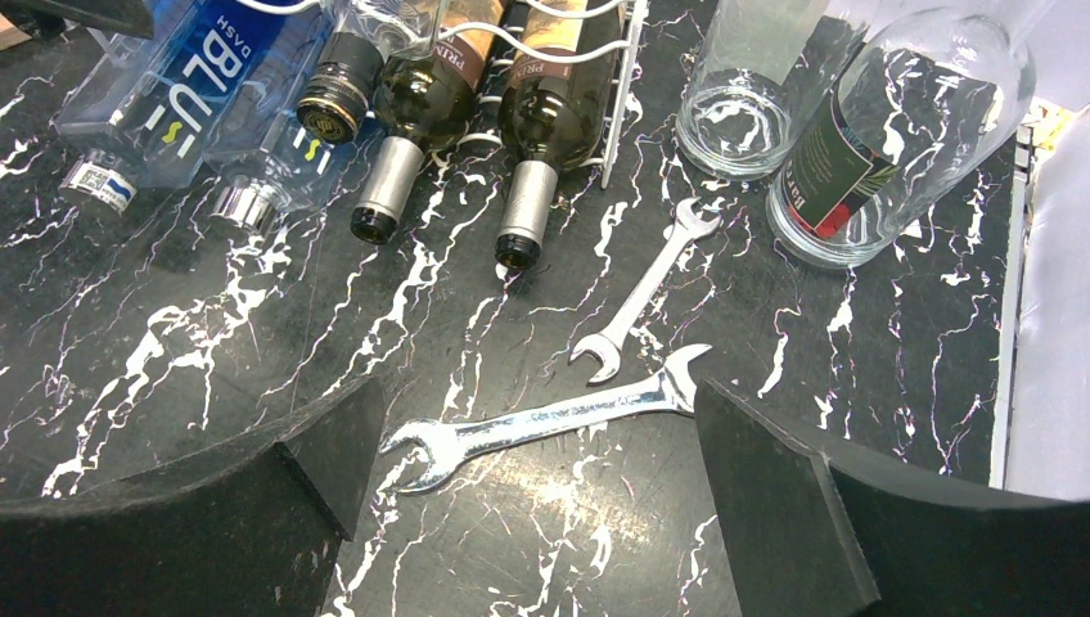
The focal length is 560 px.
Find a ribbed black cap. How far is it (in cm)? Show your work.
Position in the image: (516, 250)
Edge pixels: (496, 247), (537, 257)
Apparent span = sqrt((537 - 496)**2 + (257 - 247)**2) = 42 px
Actual span ~ 2.6 cm
Depth = focal length * actual span / apparent span = 560 * 2.6 / 42 = 34.7 cm
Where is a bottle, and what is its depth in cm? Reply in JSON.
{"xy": [554, 103], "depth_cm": 36.9}
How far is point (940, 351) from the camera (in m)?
0.39
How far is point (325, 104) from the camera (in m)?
0.26
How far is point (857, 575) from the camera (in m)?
0.07
